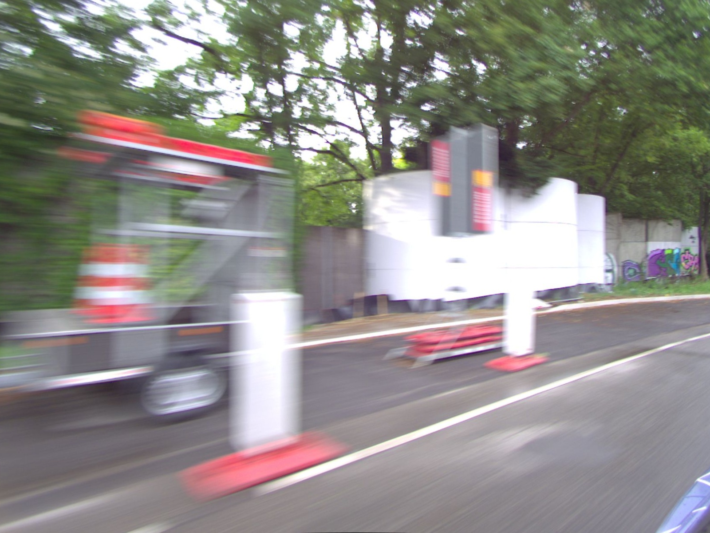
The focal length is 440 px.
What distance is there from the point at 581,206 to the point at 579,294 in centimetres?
537

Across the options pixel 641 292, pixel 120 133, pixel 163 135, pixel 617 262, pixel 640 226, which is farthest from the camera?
pixel 640 226

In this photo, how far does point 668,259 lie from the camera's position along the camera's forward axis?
28081mm

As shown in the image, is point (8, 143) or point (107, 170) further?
point (8, 143)

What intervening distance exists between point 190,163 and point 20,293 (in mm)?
6423

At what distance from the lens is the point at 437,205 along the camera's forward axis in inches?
302

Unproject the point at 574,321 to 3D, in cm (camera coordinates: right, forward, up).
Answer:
(532, 1066, -129)

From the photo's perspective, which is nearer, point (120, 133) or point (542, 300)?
point (120, 133)

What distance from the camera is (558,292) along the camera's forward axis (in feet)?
50.2

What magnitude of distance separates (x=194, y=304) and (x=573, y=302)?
1193 centimetres

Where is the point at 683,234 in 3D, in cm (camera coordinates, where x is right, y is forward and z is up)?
(2604, 3477, 244)

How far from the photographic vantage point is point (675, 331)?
938 cm

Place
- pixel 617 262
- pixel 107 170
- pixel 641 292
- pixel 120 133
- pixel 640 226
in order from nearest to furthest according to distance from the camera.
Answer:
pixel 120 133
pixel 107 170
pixel 641 292
pixel 617 262
pixel 640 226

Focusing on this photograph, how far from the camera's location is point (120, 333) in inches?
215

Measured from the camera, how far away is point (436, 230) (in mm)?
7684

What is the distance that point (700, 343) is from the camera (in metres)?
8.08

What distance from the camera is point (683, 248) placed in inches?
1371

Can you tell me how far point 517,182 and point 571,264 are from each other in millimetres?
3713

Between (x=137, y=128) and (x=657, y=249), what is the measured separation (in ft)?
106

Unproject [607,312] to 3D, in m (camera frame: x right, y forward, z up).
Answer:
(7.08, 12.30, -1.25)

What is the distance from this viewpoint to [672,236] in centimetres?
2808

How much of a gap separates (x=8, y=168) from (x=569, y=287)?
15.6 meters

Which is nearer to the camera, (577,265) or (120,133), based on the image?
(120,133)
